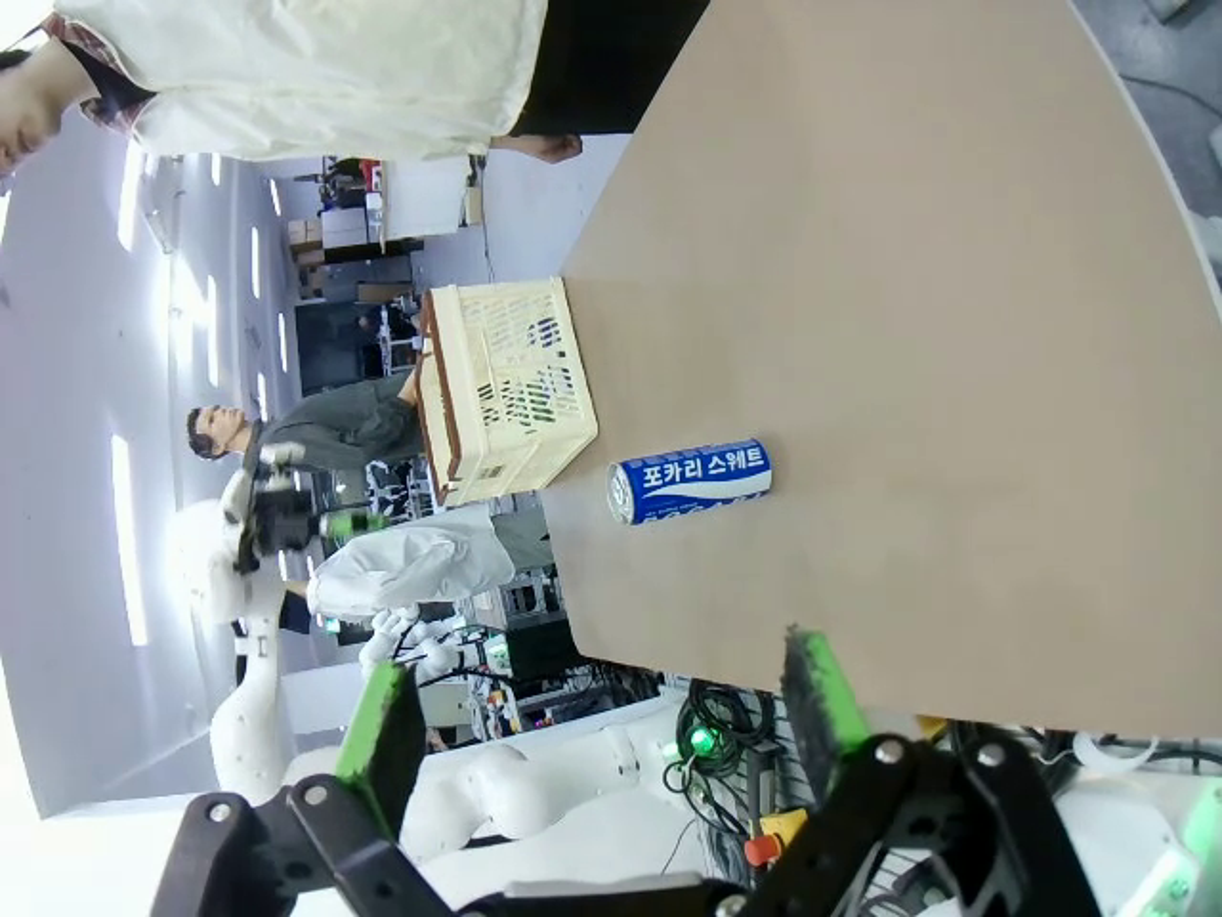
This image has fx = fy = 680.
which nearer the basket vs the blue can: The blue can
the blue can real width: 50 mm
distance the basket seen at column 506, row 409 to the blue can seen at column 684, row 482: 433 mm
